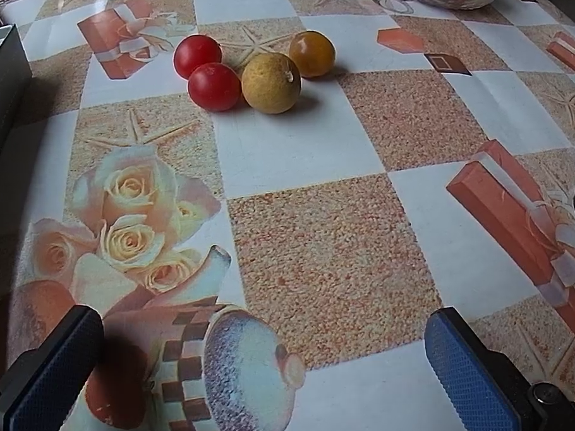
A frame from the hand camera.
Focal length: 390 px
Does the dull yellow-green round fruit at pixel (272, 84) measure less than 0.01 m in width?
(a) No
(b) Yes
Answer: (a)
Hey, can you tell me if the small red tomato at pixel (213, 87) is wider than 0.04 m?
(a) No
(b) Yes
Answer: (a)
